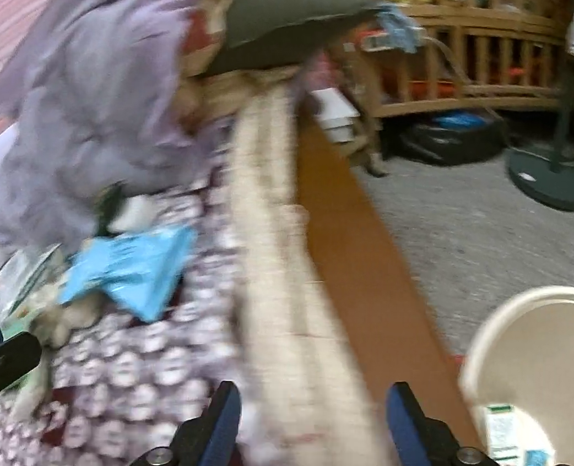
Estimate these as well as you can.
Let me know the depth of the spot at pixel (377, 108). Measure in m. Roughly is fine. Depth: 0.94 m.
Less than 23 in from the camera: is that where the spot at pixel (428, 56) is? No.
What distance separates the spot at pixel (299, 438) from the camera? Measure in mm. Depth: 135 mm.
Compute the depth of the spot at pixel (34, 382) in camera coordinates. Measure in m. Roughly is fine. About 0.24 m from the camera.
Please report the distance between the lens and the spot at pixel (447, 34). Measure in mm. I'd estimate 797 mm.
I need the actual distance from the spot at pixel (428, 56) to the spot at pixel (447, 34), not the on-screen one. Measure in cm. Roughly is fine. It comes to 10 cm.
